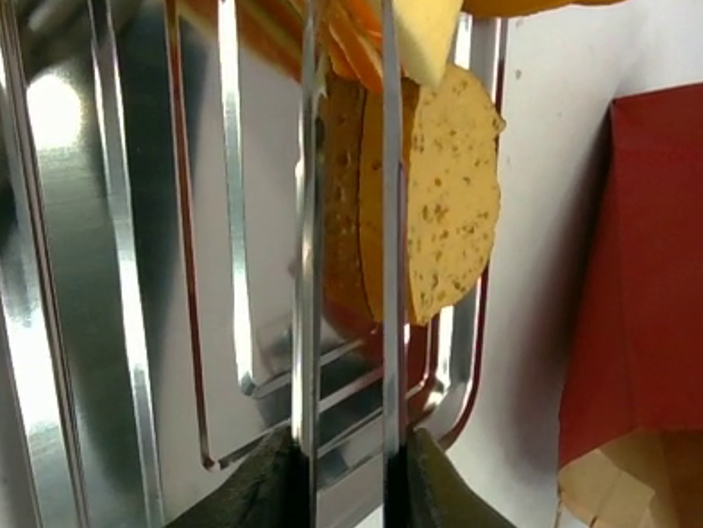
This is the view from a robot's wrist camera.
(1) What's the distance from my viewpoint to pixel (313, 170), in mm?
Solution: Pixel (313, 170) sits about 267 millimetres away.
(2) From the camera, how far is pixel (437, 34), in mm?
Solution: Its depth is about 228 millimetres.
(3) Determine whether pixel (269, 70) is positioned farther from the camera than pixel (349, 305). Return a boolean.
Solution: false
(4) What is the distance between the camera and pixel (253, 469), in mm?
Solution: Roughly 111 millimetres.
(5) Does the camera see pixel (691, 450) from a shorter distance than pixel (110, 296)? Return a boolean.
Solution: false
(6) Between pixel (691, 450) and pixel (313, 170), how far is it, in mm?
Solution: Close to 517 millimetres.
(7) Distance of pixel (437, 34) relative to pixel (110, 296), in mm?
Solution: approx 130 millimetres
